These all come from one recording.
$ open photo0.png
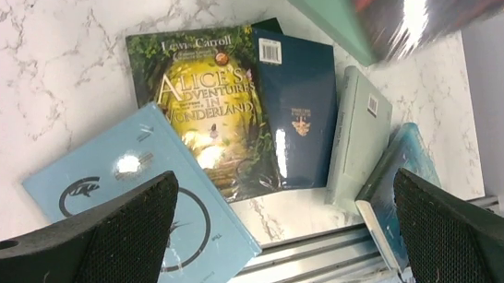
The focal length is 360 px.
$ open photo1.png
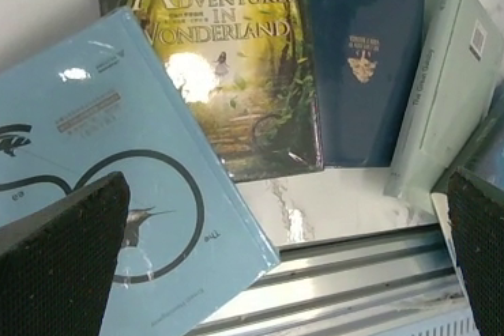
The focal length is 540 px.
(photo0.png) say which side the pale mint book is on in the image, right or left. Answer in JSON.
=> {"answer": "right"}
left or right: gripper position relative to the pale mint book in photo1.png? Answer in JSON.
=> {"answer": "right"}
